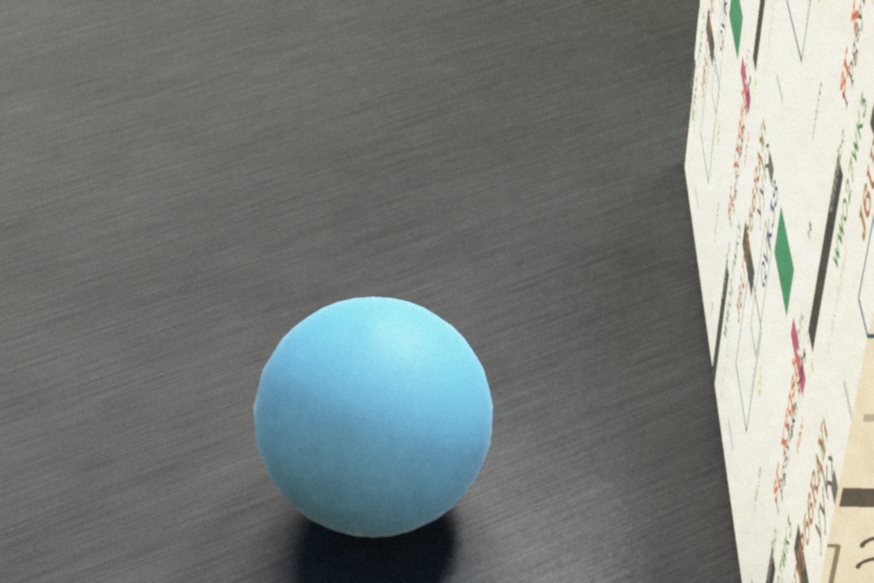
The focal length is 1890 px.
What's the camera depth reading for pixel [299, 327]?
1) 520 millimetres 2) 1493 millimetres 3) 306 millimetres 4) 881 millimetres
1) 520 millimetres
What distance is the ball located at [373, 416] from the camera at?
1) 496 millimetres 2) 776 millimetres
1) 496 millimetres
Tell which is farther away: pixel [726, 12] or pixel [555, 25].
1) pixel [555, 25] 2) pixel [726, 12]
1) pixel [555, 25]
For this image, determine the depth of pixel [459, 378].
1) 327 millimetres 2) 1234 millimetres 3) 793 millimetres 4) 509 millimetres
4) 509 millimetres
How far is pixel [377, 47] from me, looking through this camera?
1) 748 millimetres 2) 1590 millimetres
1) 748 millimetres
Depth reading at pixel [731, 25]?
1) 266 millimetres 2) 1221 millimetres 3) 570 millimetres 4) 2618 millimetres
3) 570 millimetres
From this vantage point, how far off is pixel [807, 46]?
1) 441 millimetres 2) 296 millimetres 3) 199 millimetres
1) 441 millimetres
